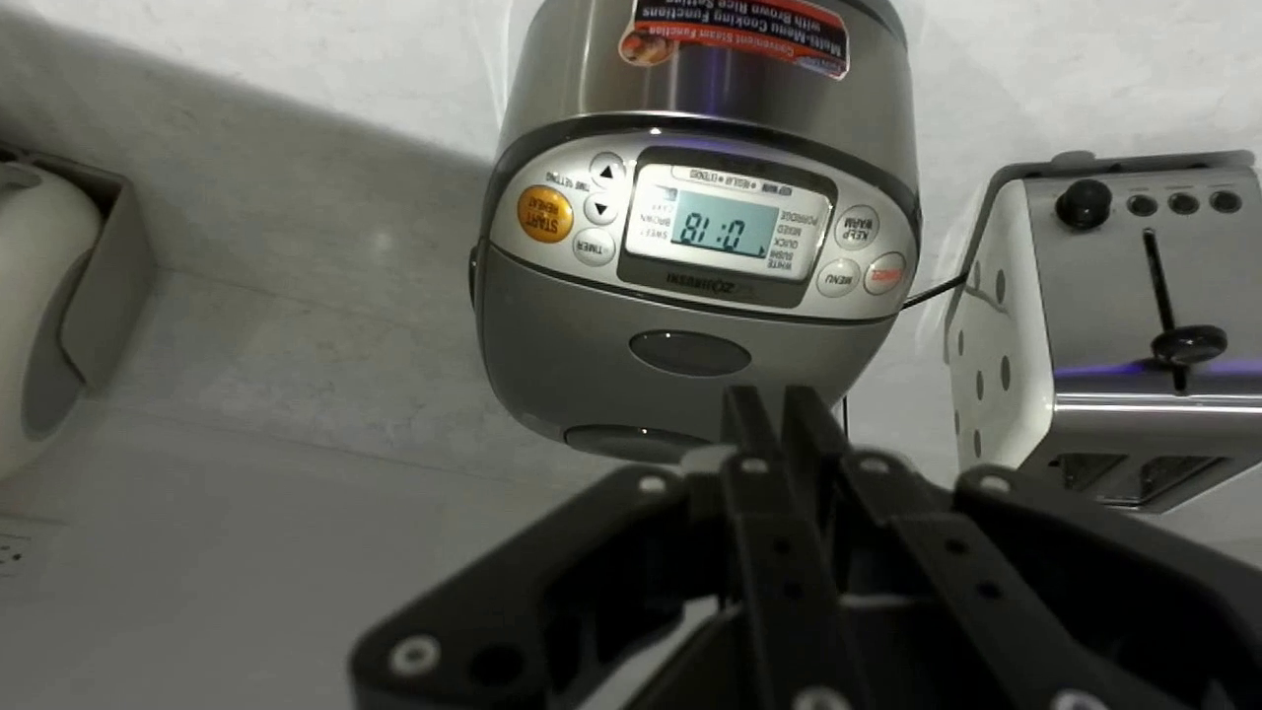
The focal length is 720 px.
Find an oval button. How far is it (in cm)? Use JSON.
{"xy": [685, 353], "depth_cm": 35.3}
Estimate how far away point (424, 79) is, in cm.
47.0
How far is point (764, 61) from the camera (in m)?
0.30
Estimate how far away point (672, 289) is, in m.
0.32
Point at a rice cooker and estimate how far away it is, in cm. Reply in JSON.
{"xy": [694, 257], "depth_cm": 31.6}
